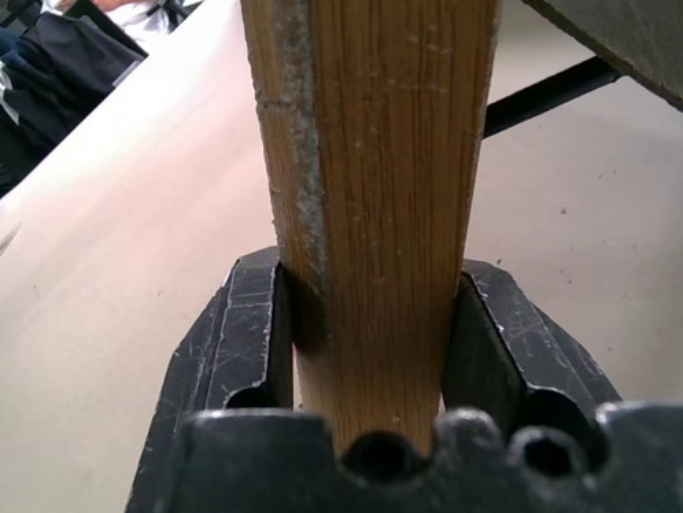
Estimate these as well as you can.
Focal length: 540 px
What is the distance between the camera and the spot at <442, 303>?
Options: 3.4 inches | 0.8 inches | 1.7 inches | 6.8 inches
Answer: 3.4 inches
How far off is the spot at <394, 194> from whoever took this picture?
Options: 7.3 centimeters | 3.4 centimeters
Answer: 7.3 centimeters
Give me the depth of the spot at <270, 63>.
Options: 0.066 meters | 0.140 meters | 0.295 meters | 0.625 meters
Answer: 0.066 meters
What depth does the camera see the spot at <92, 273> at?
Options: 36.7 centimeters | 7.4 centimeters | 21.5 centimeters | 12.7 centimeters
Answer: 36.7 centimeters
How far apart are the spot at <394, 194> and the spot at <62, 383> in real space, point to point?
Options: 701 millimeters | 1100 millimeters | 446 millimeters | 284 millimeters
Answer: 284 millimeters
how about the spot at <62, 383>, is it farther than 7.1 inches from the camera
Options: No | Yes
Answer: Yes
